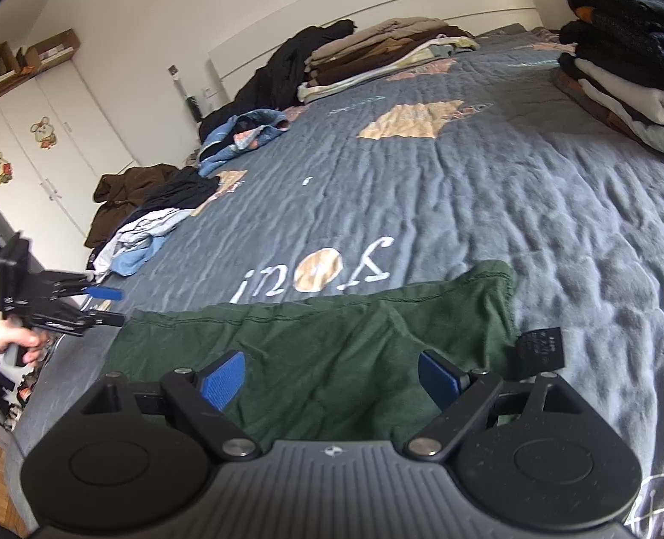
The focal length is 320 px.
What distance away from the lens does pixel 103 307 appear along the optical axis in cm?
57.0

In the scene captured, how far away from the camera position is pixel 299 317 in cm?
28.0

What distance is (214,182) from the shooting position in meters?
0.769

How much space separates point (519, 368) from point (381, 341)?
9.7cm

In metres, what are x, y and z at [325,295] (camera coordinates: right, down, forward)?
(-0.007, 0.026, 0.312)

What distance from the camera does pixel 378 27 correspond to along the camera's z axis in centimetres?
94.8

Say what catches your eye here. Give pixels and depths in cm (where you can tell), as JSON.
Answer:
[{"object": "black tag", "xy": [539, 347]}, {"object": "grey bedspread", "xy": [421, 197], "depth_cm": 35.9}, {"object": "green garment", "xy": [336, 358], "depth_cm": 22.4}]

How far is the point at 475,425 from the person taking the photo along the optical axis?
6.4cm

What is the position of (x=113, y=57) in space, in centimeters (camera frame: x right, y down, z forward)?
(-157.2, -155.7, 147.9)

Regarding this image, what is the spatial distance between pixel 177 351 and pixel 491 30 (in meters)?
1.705

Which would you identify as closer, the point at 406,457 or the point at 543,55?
the point at 406,457

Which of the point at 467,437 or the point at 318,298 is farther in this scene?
the point at 318,298

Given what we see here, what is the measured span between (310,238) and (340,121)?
496mm

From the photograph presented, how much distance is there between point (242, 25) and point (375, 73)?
97.2 centimetres

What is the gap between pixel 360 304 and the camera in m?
0.258

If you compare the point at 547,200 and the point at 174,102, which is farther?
the point at 174,102

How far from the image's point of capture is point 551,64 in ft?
1.812

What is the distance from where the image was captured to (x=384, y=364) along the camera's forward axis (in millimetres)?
201
